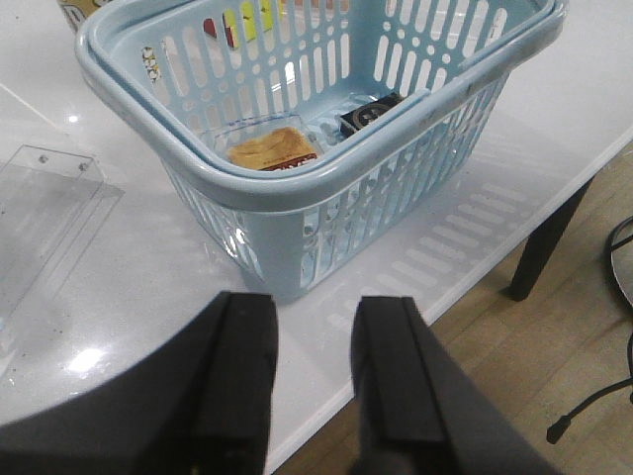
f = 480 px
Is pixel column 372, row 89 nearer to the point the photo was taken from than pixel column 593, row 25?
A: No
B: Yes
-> B: Yes
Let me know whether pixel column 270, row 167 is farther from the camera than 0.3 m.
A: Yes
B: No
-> A: Yes
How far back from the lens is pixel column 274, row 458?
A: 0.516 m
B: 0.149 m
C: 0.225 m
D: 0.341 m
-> D: 0.341 m
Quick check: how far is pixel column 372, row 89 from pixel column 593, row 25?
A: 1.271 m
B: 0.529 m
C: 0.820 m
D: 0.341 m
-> D: 0.341 m
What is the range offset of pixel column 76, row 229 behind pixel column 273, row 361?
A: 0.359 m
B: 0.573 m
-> A: 0.359 m
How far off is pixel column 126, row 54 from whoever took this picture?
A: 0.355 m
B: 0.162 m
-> A: 0.355 m
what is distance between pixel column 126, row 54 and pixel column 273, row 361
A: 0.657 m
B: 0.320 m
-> B: 0.320 m
